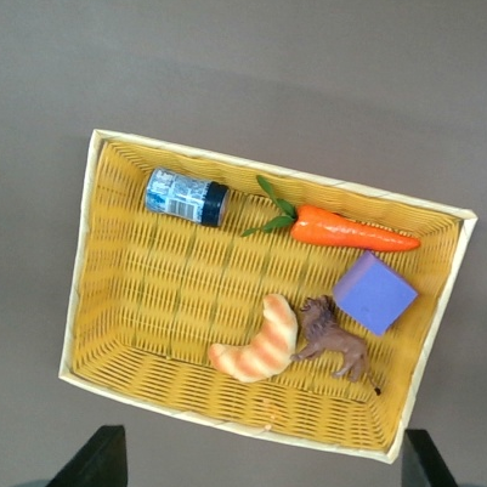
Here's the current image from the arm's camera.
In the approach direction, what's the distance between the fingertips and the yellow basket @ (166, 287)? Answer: Roughly 0.39 metres
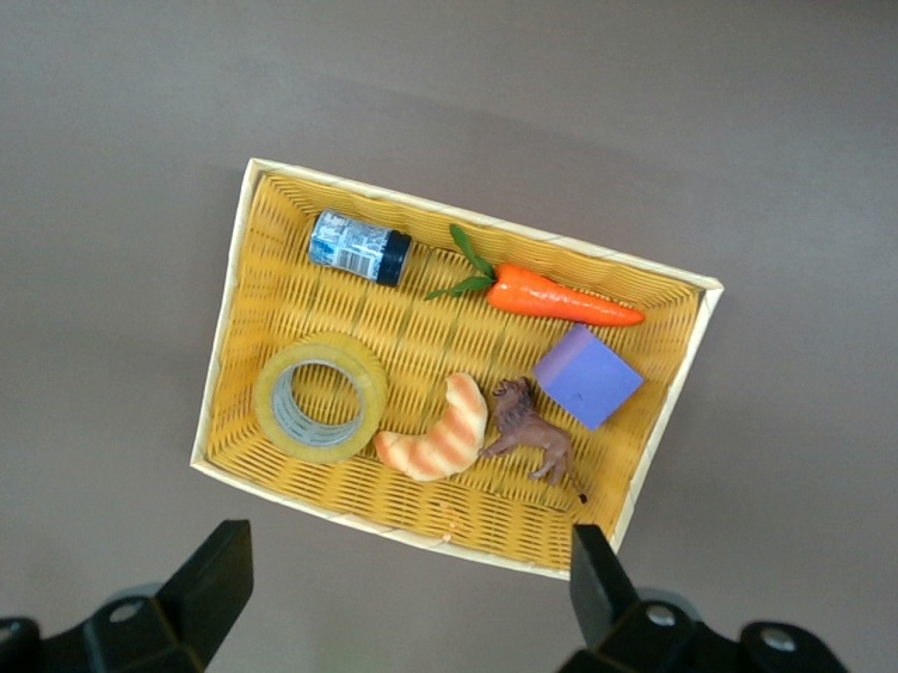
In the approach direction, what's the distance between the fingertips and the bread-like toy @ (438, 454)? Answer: Roughly 0.33 metres
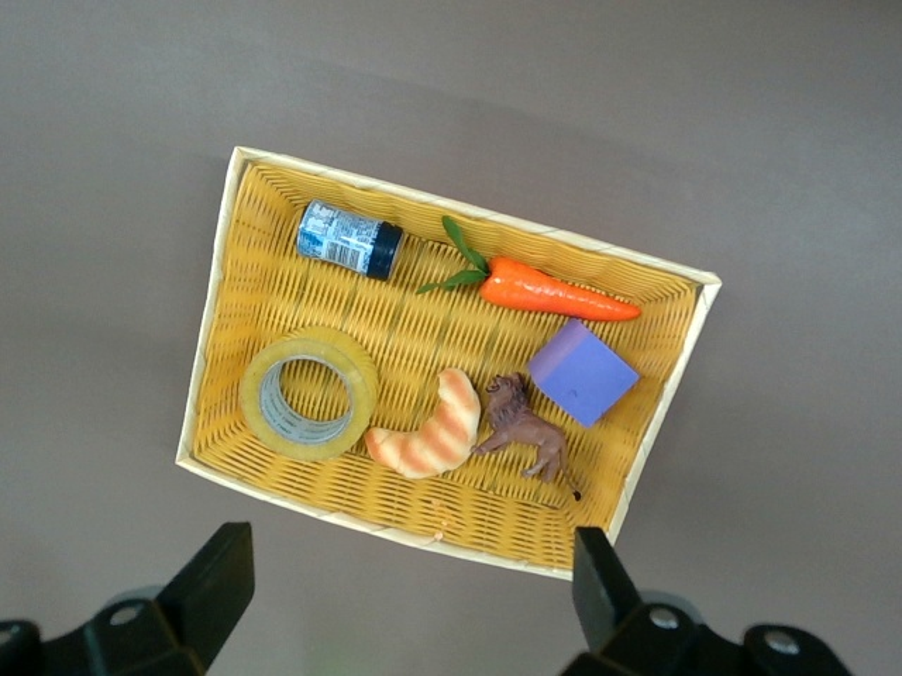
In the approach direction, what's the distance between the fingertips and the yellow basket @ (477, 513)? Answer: Roughly 0.33 metres
